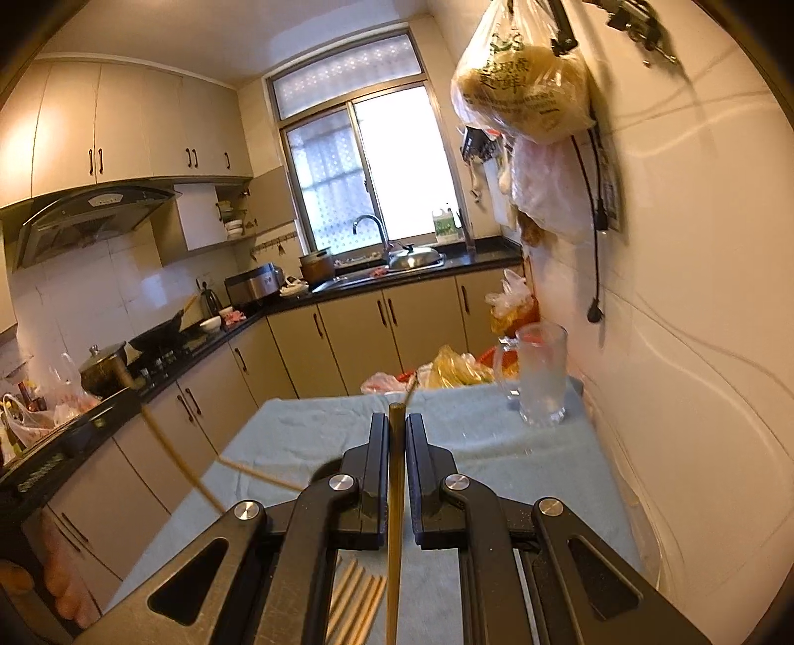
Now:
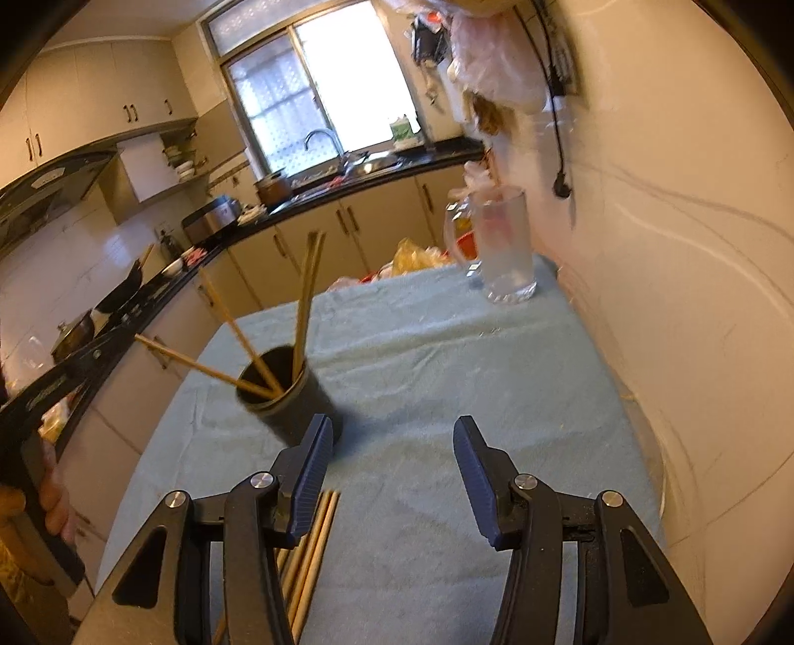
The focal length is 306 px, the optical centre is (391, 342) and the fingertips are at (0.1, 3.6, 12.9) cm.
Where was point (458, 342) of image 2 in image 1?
[496, 460]
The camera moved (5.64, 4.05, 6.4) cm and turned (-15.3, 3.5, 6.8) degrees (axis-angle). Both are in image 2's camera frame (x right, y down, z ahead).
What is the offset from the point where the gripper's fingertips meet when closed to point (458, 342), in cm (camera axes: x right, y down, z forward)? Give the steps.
Same point in image 1: (496, 460)
Lens distortion: too large to triangulate
Depth by eye: about 37.9 cm
Right of the camera: about 8.5 cm
Down from the camera: about 0.0 cm
From the fingertips = (right, down, depth) - fingertips = (8.5, 0.0, 37.9) - (0.1, 3.6, 12.9) = (8.4, -3.6, 25.0) cm
Between the fingers? no
